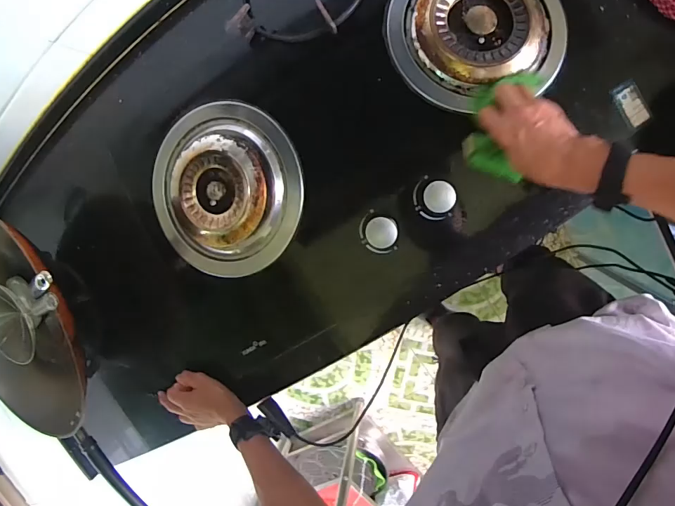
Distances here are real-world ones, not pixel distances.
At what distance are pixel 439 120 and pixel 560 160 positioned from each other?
0.715m

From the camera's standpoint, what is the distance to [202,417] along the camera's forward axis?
1.971 ft

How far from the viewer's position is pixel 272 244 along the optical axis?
563mm

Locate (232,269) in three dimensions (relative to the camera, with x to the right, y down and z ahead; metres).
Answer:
(-0.143, 0.025, 0.574)

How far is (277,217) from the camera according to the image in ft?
1.819

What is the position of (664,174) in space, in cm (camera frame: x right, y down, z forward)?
(28.1, -6.0, 29.1)

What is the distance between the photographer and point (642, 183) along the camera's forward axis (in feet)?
1.039

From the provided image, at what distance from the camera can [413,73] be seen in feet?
1.602

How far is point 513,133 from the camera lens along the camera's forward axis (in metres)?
0.398

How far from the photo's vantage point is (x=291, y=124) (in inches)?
50.67

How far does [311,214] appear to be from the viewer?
4.990 ft

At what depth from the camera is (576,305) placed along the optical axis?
1.699ft

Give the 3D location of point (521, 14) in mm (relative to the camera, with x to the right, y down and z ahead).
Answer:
(212, -285, 423)
